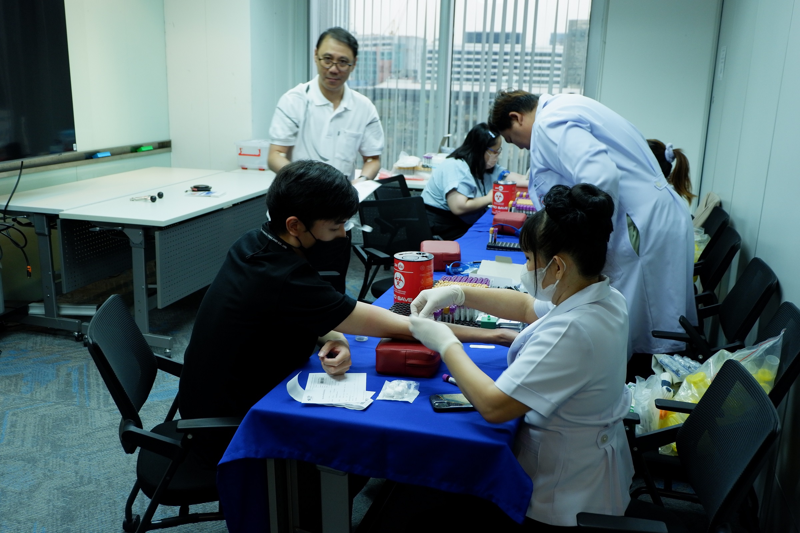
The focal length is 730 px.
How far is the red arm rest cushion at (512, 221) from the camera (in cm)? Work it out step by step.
Edges: (493, 217), (527, 217)
Real size ~ 16.9 cm
Apparent size = 527 - 493 = 34 px
Distance = focal length * real size / apparent size = 730 * 16.9 / 34 = 362.9 cm
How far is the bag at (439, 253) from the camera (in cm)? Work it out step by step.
Edges: (419, 250), (460, 250)
Real size ~ 15.9 cm
Apparent size = 460 - 419 = 41 px
Distance = focal length * real size / apparent size = 730 * 15.9 / 41 = 283.1 cm
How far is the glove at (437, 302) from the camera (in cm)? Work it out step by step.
Edges: (410, 307), (464, 295)
Real size ~ 14.6 cm
Apparent size = sqrt((464 - 410)**2 + (307 - 295)**2) = 55 px
Distance = focal length * real size / apparent size = 730 * 14.6 / 55 = 193.8 cm
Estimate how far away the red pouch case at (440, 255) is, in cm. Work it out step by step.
Edges: (419, 251), (460, 251)
Real size ~ 15.9 cm
Apparent size = 460 - 419 = 41 px
Distance = focal length * real size / apparent size = 730 * 15.9 / 41 = 283.1 cm
